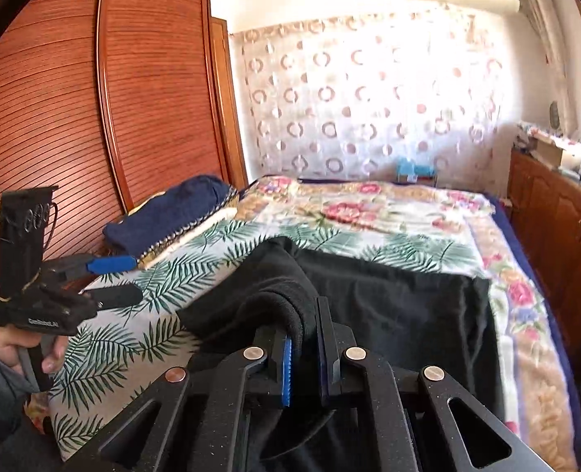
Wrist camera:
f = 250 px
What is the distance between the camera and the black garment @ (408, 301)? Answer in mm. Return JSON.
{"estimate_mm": 263}
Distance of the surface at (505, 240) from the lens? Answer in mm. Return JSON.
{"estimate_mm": 781}
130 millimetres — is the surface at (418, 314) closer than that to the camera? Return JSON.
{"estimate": false}
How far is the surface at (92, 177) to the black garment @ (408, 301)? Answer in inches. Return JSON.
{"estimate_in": 41.1}
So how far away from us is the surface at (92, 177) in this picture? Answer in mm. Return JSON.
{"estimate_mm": 743}
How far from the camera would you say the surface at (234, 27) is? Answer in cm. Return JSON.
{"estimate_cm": 178.7}
